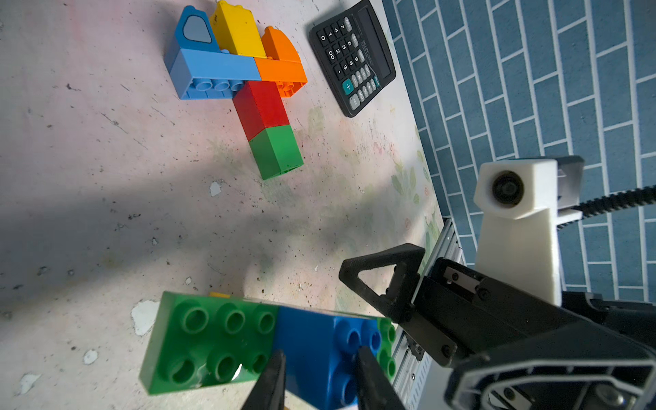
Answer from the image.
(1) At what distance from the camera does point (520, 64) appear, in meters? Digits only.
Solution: 0.467
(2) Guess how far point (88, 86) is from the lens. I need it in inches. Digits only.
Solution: 5.8
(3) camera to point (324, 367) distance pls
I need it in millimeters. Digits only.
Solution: 86
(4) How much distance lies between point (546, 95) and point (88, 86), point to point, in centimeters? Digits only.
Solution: 69.9
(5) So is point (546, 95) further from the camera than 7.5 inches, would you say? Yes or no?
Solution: Yes.
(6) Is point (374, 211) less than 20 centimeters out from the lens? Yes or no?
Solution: No.
